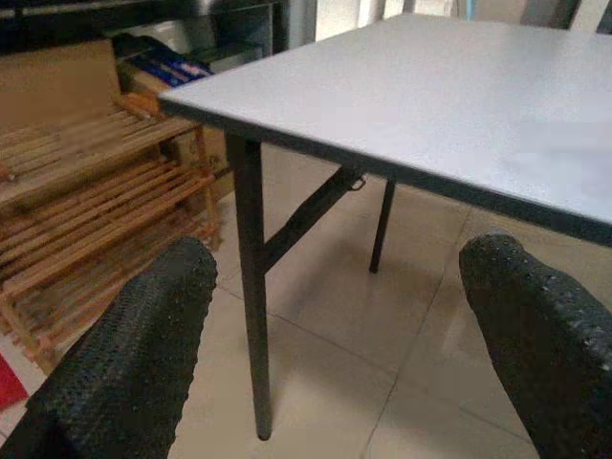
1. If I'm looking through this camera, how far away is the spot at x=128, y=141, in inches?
31
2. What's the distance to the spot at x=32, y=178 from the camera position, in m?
0.67
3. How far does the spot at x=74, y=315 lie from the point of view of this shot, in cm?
90
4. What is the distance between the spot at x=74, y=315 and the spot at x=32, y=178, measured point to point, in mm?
373
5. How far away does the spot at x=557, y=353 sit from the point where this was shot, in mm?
65
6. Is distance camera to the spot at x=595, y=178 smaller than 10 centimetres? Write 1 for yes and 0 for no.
0
